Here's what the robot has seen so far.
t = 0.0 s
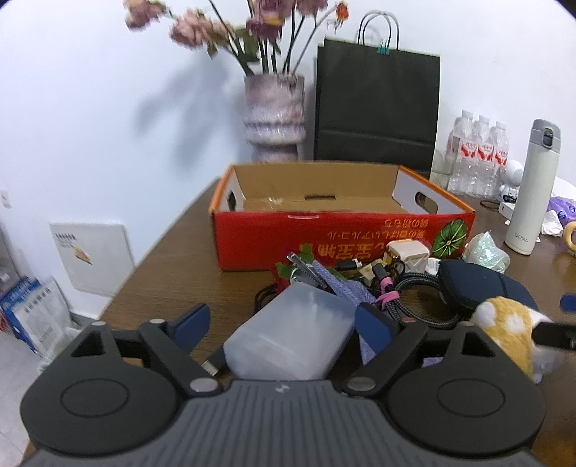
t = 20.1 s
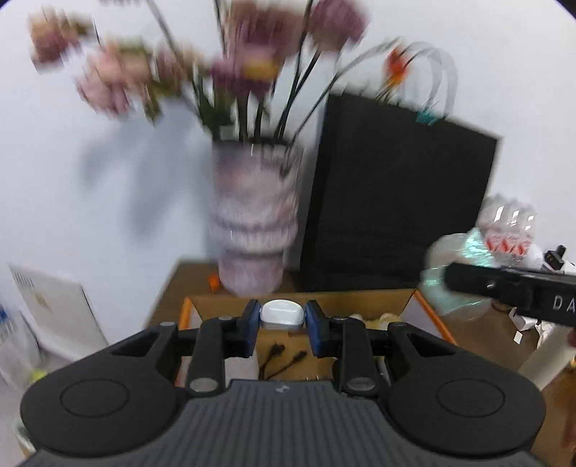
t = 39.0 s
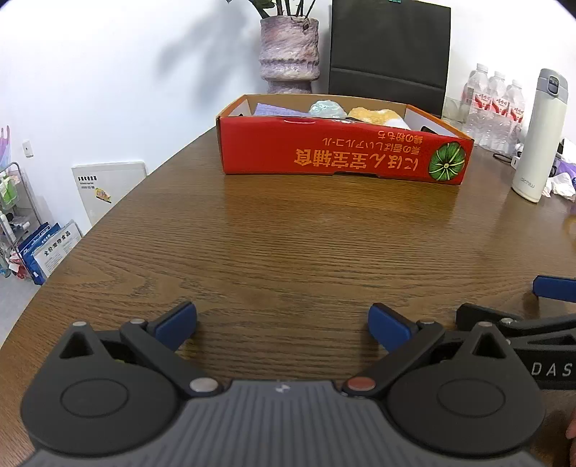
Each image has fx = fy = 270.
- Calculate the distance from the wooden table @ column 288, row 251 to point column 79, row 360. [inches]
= 6.4
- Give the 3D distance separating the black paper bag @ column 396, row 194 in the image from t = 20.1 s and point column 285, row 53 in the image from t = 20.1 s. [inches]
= 9.3
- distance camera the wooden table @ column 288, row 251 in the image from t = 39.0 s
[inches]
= 7.9
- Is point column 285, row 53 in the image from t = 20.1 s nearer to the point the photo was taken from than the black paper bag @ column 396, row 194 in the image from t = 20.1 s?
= yes
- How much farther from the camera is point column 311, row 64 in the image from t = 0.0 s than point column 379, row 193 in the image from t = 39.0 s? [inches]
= 9.5
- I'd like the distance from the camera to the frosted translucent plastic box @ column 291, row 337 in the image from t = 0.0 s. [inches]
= 6.2
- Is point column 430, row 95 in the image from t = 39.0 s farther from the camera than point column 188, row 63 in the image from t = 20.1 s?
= yes
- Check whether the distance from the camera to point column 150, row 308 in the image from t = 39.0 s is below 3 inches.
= no
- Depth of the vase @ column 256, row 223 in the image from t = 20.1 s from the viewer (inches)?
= 13.4
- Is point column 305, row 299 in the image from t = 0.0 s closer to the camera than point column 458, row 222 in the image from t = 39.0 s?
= yes
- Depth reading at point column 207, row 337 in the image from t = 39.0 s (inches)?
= 5.6
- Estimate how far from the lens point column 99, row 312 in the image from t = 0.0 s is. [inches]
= 38.4
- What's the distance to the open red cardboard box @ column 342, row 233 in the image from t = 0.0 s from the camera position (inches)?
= 10.8
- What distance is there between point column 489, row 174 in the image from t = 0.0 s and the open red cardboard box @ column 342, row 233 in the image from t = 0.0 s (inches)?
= 23.2
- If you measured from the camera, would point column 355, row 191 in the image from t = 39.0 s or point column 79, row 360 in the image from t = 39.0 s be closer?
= point column 79, row 360 in the image from t = 39.0 s
